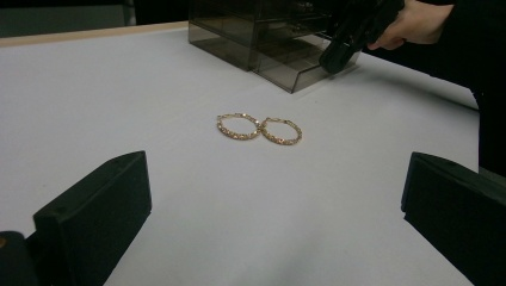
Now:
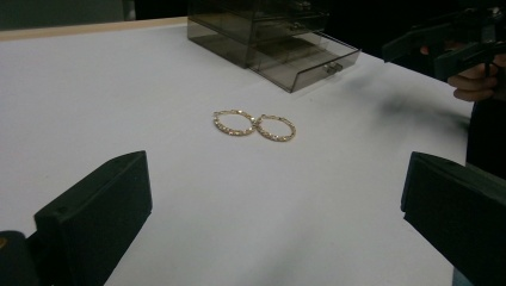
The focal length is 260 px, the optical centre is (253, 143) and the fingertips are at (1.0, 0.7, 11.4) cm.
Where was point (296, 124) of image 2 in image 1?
[302, 127]
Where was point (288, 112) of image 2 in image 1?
[292, 115]
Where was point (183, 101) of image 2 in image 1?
[185, 105]
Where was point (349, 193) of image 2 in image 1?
[357, 198]
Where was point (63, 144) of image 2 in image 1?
[62, 151]
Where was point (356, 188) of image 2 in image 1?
[364, 193]
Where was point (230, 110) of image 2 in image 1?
[234, 113]
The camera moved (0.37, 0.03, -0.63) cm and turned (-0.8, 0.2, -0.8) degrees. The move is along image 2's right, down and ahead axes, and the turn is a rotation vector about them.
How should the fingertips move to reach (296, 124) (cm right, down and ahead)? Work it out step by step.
Match in image 1: (302, 127)
Lens distortion: small
Corrected for the turn = (302, 127) rotated by (0.8, -0.2, 0.8) degrees = (301, 124)
Parallax in x = 301 - 296 = 5 px, too small to triangulate
Depth by eye ~ 29.6 cm
Right of the camera = (x - centre x) * depth / focal length = (296 - 253) * 29.6 / 260 = 4.9 cm
Down from the camera = (y - centre y) * depth / focal length = (124 - 143) * 29.6 / 260 = -2.2 cm
Offset = (right, down, depth) - fingertips = (4.9, -2.2, 29.6) - (1.0, 0.7, 11.4) = (3.9, -2.9, 18.2) cm
Would the fingertips close on that exact spot? no
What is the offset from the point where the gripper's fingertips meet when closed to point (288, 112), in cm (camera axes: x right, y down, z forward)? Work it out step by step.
Match in image 1: (292, 115)
Lens distortion: small
Corrected for the turn = (292, 115) rotated by (0.8, -0.2, 0.8) degrees = (292, 112)
Parallax in x = 292 - 288 = 4 px, too small to triangulate
Depth by eye ~ 31.2 cm
Right of the camera = (x - centre x) * depth / focal length = (288 - 253) * 31.2 / 260 = 4.2 cm
Down from the camera = (y - centre y) * depth / focal length = (112 - 143) * 31.2 / 260 = -3.7 cm
Offset = (right, down, depth) - fingertips = (4.2, -3.7, 31.2) - (1.0, 0.7, 11.4) = (3.2, -4.4, 19.8) cm
Would the fingertips close on that exact spot? no
